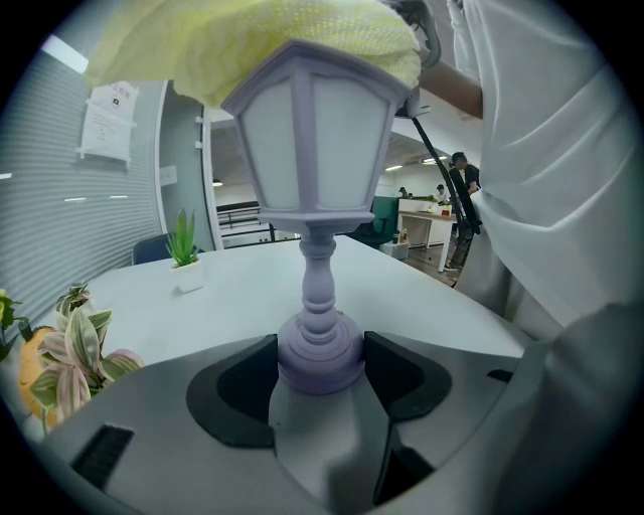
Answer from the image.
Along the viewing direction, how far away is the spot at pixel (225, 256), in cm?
37.2 cm.
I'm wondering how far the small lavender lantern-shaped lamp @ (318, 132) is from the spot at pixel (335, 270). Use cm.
25.4 cm.
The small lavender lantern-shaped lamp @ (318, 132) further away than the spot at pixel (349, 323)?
No.
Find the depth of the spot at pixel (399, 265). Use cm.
30.0 cm.
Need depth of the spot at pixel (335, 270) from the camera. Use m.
0.285 m.
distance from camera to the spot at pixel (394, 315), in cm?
16.3 cm.
